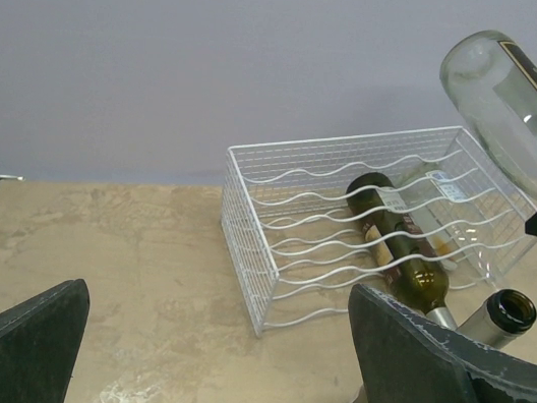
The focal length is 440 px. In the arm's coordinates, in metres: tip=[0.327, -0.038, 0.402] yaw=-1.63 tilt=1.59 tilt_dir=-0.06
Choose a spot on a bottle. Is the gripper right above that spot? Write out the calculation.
Bottle: at (526, 125)
Going straight down, the gripper lands: below the picture
Offset right in the picture ≈ 0.302 m
Offset up in the picture ≈ 0.275 m
Picture right, in the arm's axes = (cos(yaw), sin(yaw)) = (cos(-1.63), sin(-1.63)) = (-0.059, -0.998)
Picture up, in the arm's axes = (-sin(yaw), cos(yaw)) = (0.998, -0.059)
Move = offset right × picture right + offset up × picture up = 0.302 × (-0.059, -0.998) + 0.275 × (0.998, -0.059) = (0.257, -0.318) m
Target = tip + move = (0.327, -0.038) + (0.257, -0.318) = (0.584, -0.356) m
Length of the move = √(0.257² + (-0.318)²) = 0.409 m
Lined up (within 0.02 m)? 0.409 ≥ 0.02, so no
